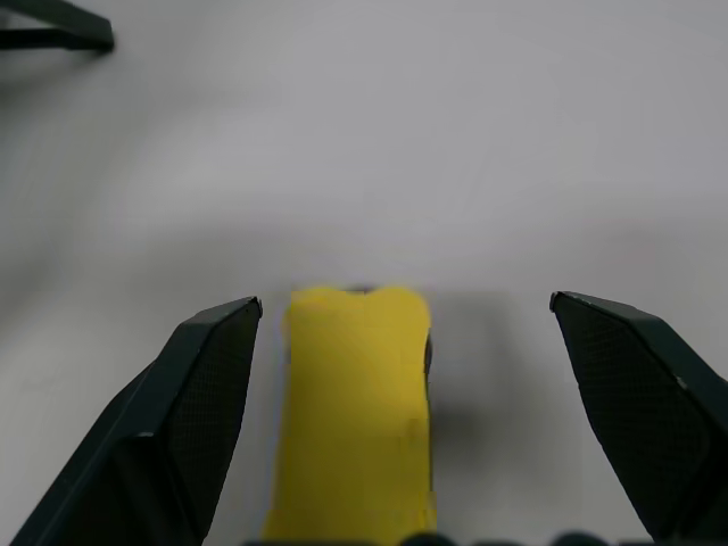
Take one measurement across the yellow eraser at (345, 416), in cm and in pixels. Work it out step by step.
True span ≈ 3.1 cm
Endpoints: (281, 416), (428, 416)
Apparent span = 428 − 281 = 147 px
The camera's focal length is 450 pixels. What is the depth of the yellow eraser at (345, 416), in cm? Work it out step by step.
Depth = focal length × true span ÷ apparent span = 450 × 3.1 ÷ 147 = 9.5 cm
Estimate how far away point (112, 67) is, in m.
0.167
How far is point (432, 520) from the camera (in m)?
0.088
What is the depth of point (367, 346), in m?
0.103
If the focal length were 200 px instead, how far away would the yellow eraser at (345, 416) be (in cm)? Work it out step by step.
Depth = focal length × true span ÷ apparent span = 200 × 3.1 ÷ 147 = 4.2 cm
